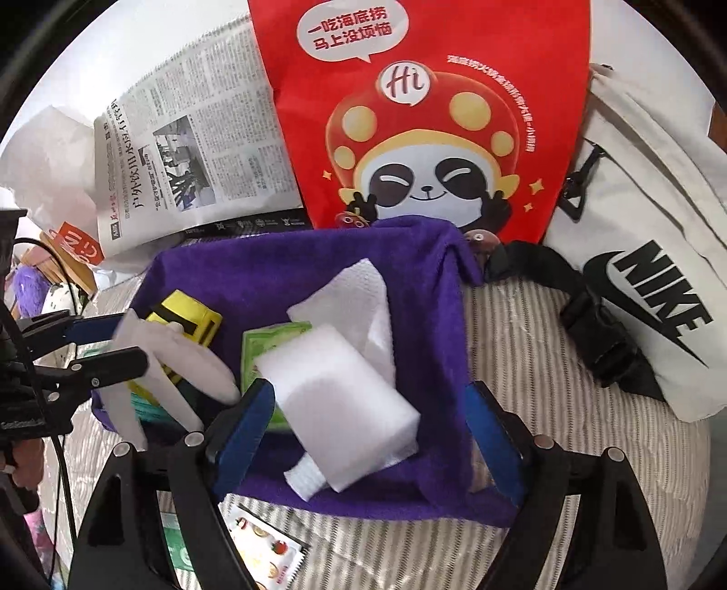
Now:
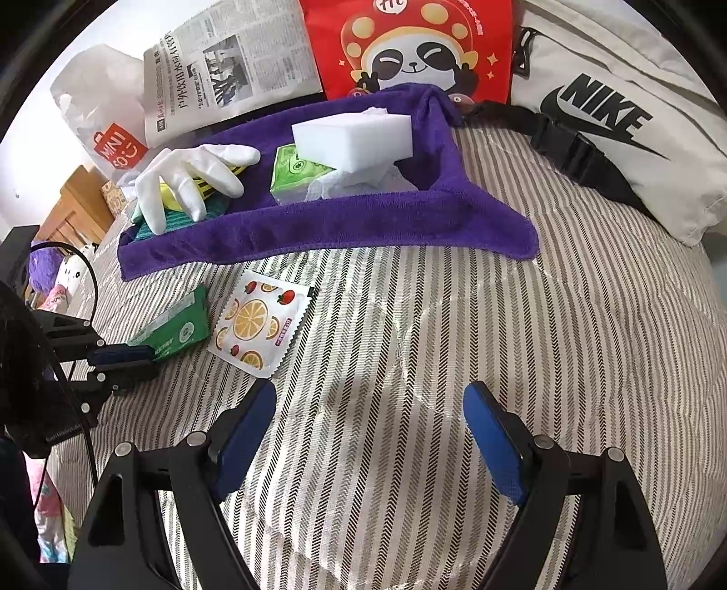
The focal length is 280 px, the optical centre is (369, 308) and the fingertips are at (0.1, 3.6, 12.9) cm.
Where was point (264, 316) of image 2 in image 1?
[261, 559]
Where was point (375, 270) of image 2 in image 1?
[363, 539]
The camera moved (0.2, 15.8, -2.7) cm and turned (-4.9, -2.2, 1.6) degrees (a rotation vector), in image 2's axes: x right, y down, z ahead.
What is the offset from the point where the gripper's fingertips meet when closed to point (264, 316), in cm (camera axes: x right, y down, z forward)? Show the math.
Match in image 1: (261, 559)
Lens distortion: too large to triangulate
Depth by eye: about 16.9 cm
Right of the camera: about -6.7 cm
Down from the camera: about 0.5 cm
From the fingertips = (right, down, depth) - fingertips = (-6.7, 0.5, 16.9) - (0.1, 3.6, 12.9) = (-6.8, -3.1, 4.0) cm
Would the fingertips close on that exact spot? no
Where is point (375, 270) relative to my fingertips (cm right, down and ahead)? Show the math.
Match in image 1: (363, 539)
Lens distortion: too large to triangulate
Depth by eye: about 17.1 cm
Right of the camera = (x - centre x) * depth / focal length = (375 - 369) * 17.1 / 280 = 0.4 cm
Down from the camera = (y - centre y) * depth / focal length = (270 - 308) * 17.1 / 280 = -2.3 cm
From the fingertips = (right, down, depth) - fingertips = (0.4, -2.3, 17.1) - (0.1, 3.6, 12.9) = (0.3, -5.9, 4.2) cm
Would the fingertips close on that exact spot? no
